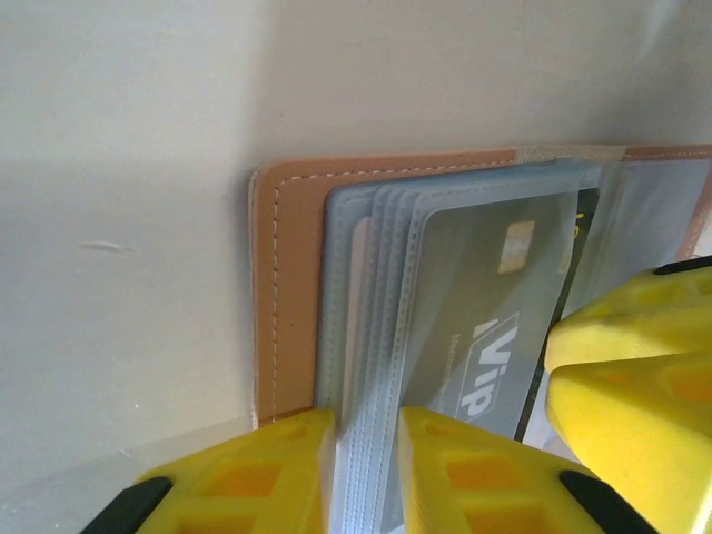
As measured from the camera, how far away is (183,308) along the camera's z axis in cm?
7.3

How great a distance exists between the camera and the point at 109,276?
6.5 cm

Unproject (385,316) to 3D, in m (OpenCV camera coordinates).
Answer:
(0.005, 0.009, 0.082)

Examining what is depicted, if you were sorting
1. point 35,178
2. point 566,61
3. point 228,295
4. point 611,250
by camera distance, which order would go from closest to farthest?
point 35,178 → point 228,295 → point 566,61 → point 611,250

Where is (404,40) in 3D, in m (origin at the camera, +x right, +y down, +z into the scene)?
(0.008, -0.039, 0.075)

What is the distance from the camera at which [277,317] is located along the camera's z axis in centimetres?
7.9

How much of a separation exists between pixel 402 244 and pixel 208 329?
0.123ft

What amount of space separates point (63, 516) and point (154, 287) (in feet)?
0.153

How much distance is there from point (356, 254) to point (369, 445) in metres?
0.046

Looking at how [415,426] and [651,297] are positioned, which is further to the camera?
[651,297]

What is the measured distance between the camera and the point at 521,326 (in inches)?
4.19

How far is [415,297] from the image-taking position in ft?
0.270

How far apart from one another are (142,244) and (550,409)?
9.5cm

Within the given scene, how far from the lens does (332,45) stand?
69 millimetres

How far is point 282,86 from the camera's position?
6.7 centimetres

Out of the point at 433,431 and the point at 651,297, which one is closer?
the point at 433,431

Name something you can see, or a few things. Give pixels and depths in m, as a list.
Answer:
- credit cards (490,323): 0.098 m

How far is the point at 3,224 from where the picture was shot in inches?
2.20
